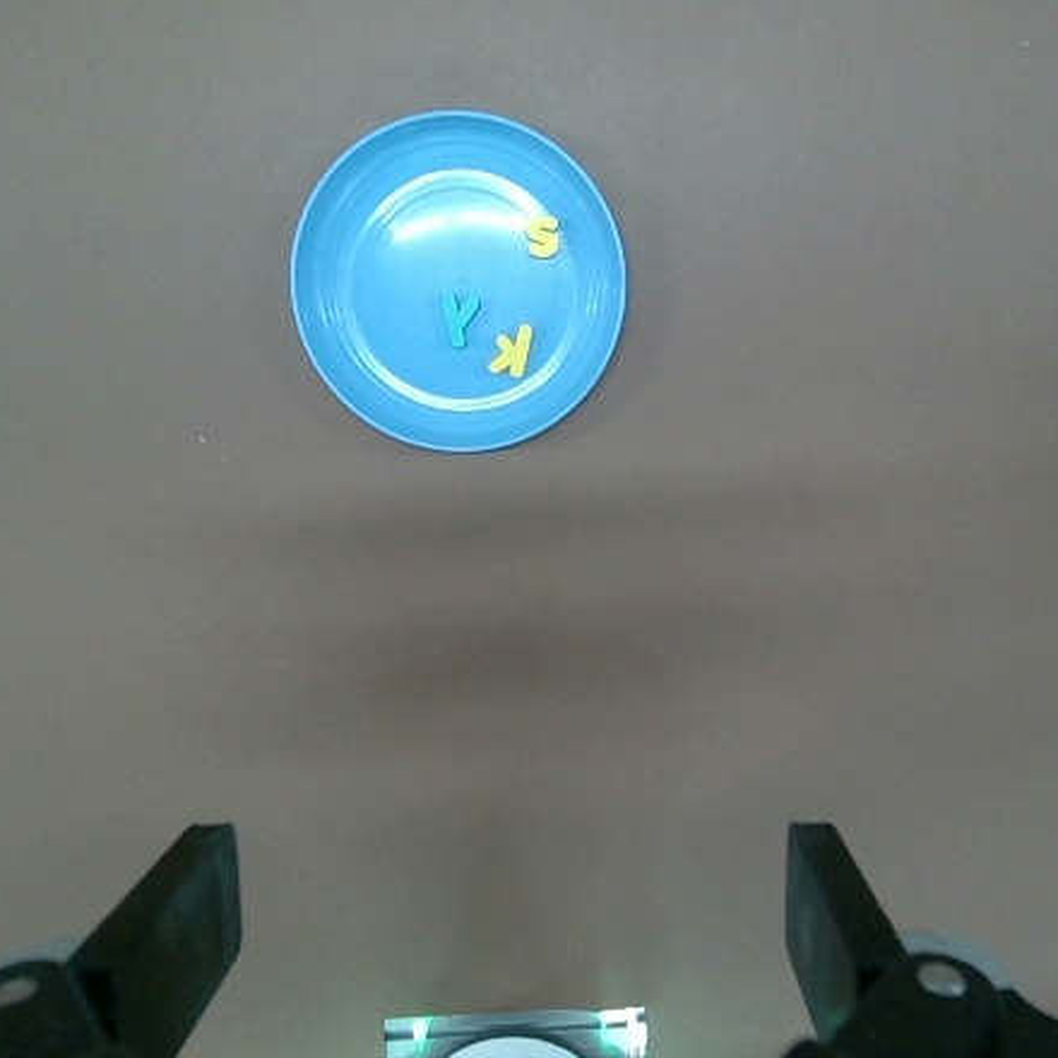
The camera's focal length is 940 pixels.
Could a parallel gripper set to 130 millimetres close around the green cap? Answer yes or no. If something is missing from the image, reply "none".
none

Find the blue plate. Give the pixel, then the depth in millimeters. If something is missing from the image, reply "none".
(378, 292), 566 millimetres

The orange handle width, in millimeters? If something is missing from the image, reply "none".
none

